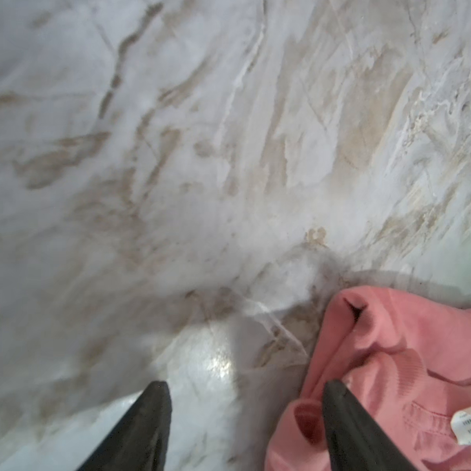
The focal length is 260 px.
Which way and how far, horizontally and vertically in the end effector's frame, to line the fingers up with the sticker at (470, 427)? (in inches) 5.5 inches to the right, 3.4 inches down
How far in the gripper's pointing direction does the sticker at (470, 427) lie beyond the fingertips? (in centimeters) 3.8 centimeters
